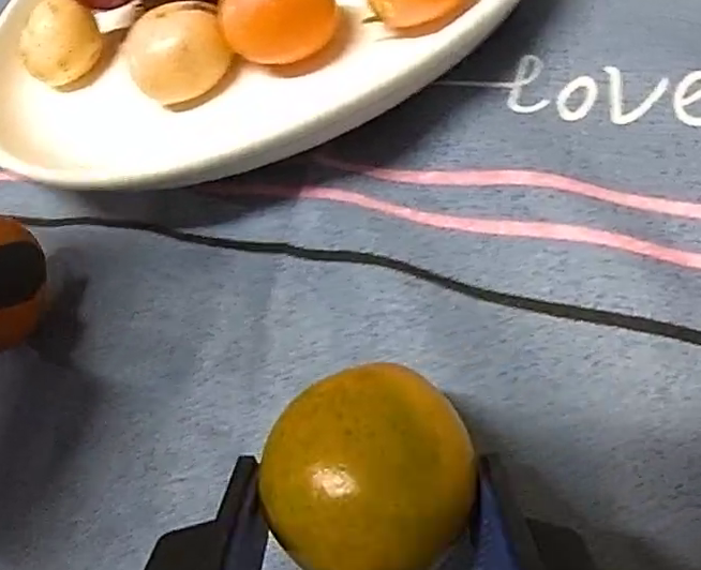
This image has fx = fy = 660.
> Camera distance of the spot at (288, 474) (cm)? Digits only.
10.4
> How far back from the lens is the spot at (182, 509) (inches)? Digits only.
6.3
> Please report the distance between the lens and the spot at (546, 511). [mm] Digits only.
131
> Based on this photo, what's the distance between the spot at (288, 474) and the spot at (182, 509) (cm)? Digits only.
7.1
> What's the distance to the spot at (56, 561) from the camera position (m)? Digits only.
0.164
